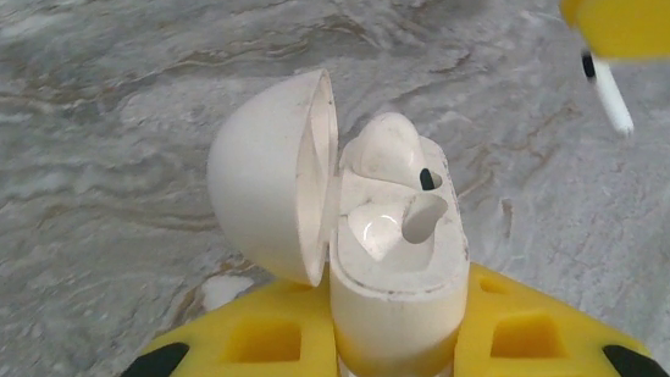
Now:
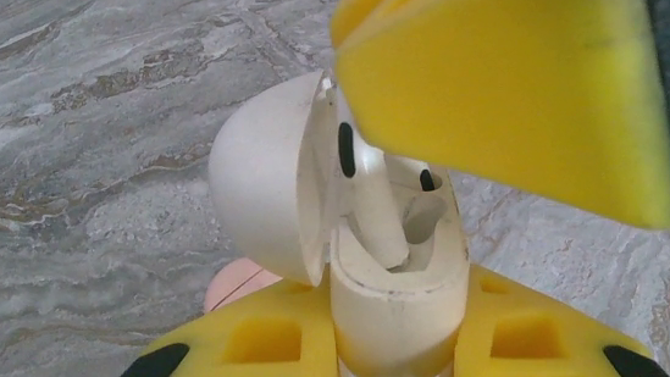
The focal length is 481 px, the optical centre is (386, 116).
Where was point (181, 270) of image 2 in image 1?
hidden
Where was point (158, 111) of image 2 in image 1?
[192, 8]
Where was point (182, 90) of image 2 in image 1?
out of view
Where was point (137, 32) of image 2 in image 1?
out of view
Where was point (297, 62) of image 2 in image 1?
out of view
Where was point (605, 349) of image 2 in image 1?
on the gripper
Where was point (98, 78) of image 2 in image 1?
out of view
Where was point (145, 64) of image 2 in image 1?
out of view
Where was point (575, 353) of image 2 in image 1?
on the gripper
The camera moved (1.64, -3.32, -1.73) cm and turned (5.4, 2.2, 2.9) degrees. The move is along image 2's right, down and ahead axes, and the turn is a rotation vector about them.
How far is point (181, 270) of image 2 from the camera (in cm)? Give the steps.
Match in image 1: hidden, so can't triangulate
Depth ≈ 26.6 cm
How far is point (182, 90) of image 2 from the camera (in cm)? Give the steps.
Match in image 1: out of view, so can't triangulate
Depth ≈ 36.8 cm
